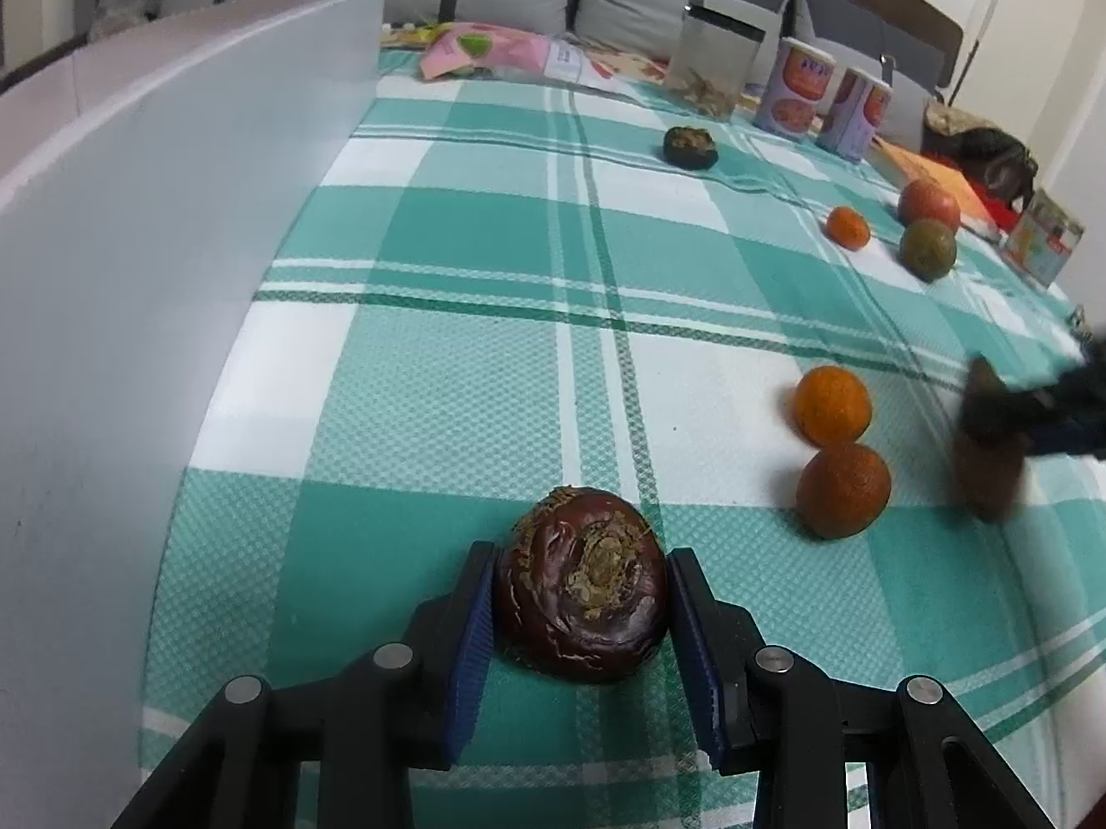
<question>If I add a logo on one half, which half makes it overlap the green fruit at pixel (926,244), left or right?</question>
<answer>right</answer>
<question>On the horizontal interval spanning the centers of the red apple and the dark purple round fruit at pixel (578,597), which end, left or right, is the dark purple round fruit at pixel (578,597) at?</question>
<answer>left</answer>
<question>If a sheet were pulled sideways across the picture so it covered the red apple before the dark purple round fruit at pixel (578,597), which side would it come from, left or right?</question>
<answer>right</answer>
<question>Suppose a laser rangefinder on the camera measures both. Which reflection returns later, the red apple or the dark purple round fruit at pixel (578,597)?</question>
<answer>the red apple</answer>
